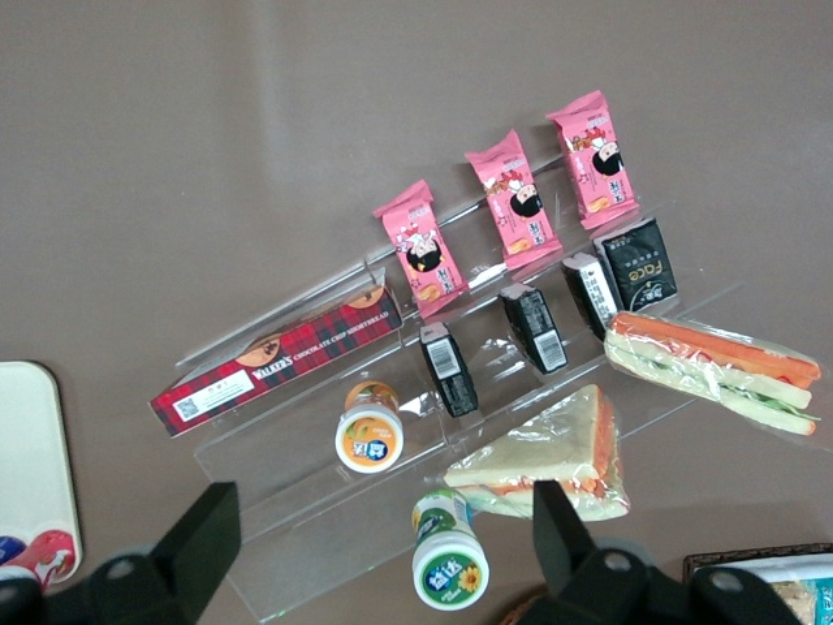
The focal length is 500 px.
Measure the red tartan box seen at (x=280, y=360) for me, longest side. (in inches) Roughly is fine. Best guess, 9 inches.
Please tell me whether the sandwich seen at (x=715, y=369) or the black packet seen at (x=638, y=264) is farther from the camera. The black packet is farther.
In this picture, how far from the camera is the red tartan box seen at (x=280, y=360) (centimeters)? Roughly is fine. I'd estimate 45 centimeters.
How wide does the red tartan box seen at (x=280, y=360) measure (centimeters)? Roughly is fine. About 4 centimeters, judging by the image.
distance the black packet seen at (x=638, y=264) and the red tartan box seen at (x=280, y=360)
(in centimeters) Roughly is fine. ~33 centimeters
